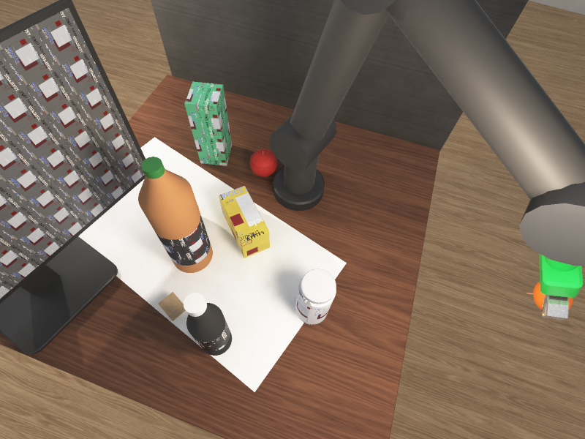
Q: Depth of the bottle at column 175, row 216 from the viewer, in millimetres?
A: Roughly 584 mm
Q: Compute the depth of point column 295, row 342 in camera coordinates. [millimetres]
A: Roughly 711 mm
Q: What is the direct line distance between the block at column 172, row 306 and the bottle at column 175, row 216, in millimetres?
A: Roughly 214 mm
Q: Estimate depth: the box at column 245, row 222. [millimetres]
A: Roughly 758 mm
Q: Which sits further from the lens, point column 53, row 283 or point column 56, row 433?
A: Point column 56, row 433
